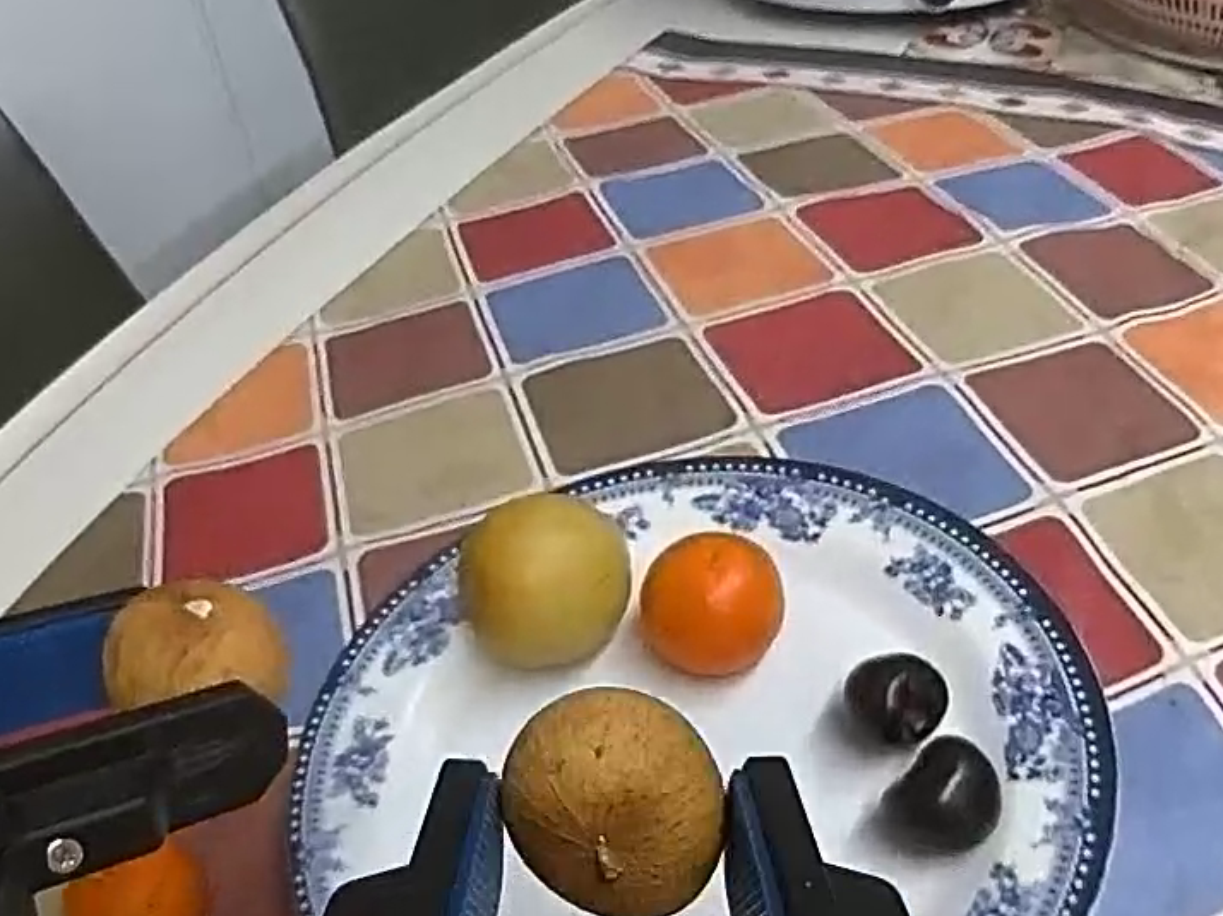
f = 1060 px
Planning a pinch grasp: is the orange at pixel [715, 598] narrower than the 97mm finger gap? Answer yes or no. Yes.
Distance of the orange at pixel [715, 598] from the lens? The camera is 281mm from the orange at pixel [715, 598].
